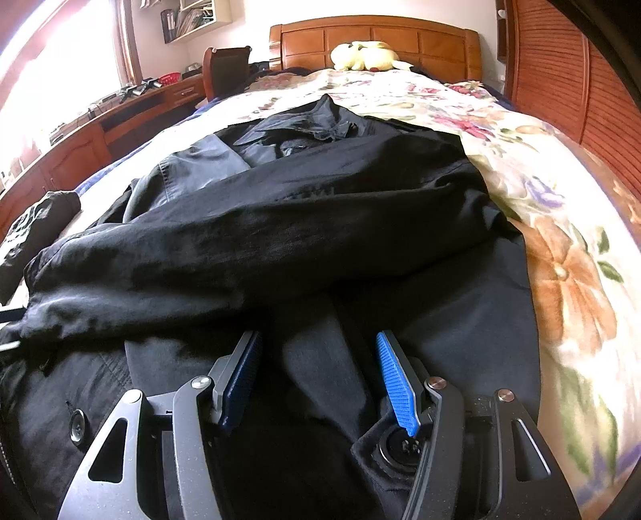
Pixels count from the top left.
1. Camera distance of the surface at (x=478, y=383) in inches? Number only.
3.8
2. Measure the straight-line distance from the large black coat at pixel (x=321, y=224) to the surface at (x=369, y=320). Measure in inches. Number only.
2.3
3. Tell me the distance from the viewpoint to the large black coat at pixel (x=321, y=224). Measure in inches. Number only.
5.0
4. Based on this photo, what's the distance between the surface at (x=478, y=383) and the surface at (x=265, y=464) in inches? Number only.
4.4
